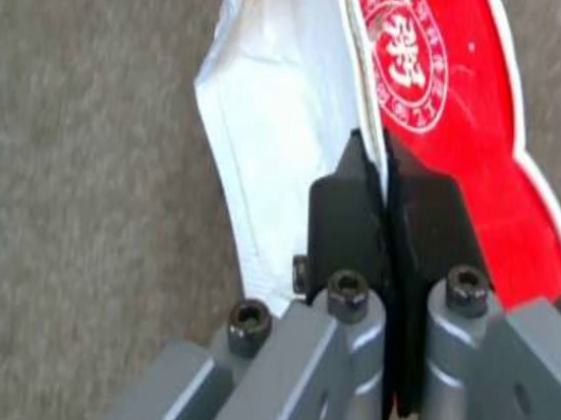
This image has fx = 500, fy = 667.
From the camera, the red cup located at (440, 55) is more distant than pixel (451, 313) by 2.9 inches.
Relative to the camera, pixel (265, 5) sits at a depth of 6.7 inches.
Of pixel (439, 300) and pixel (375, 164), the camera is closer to pixel (439, 300).
